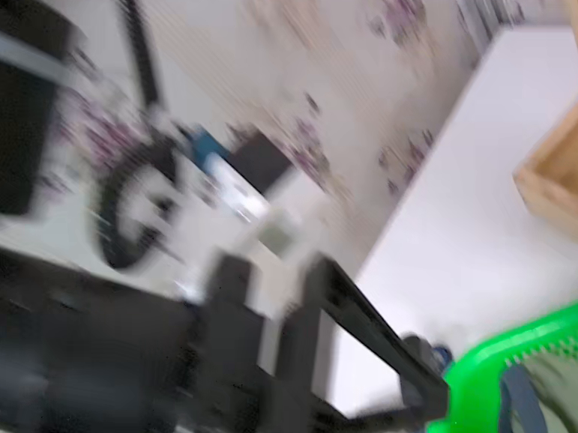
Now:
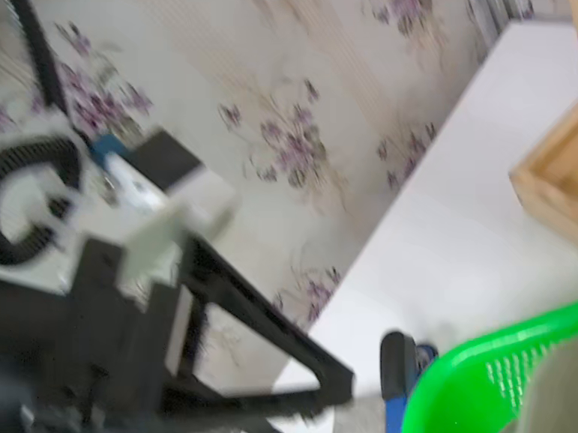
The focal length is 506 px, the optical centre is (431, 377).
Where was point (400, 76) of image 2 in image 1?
[397, 85]
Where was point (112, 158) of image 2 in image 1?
moved
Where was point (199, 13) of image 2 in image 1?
[204, 36]
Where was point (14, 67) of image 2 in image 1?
hidden
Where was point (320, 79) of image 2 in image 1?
[320, 93]
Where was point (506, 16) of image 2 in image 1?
[496, 21]
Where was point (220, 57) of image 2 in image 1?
[225, 77]
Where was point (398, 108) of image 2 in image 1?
[396, 118]
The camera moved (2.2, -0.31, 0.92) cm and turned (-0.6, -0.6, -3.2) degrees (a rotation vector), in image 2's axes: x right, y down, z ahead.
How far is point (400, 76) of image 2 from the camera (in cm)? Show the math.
Match in image 1: (397, 85)
Lens distortion: small, but non-square pixels can throw off triangulation
Estimated depth ≈ 63.3 cm
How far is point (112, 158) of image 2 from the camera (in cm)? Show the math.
Match in image 1: it moved, so can't triangulate
Estimated depth ≈ 22.2 cm
